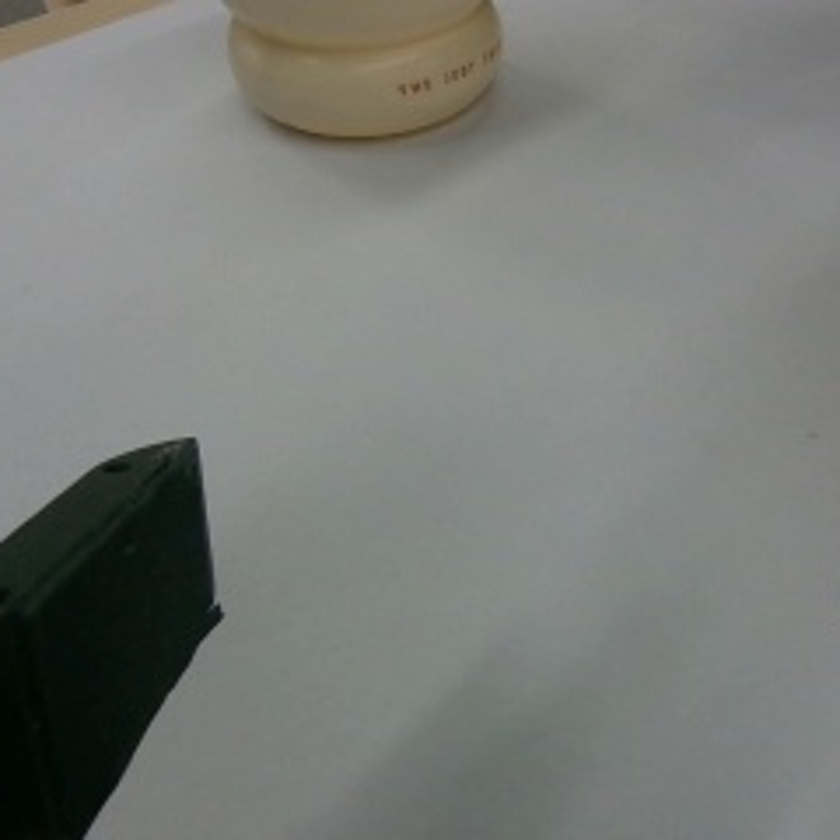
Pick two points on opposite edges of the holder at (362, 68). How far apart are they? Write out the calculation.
True size ≈ 9.1 cm
Edges: (236, 70), (495, 70)
Apparent size = 495 - 236 = 259 px
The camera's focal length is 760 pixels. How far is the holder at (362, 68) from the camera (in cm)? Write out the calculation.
Depth = focal length × true size / apparent size = 760 × 9.1 / 259 = 26.7 cm
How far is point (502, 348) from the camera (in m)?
0.202
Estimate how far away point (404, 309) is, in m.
0.212
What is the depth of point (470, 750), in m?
0.134
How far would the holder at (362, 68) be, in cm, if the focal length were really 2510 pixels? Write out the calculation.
Depth = focal length × true size / apparent size = 2510 × 9.1 / 259 = 88.2 cm
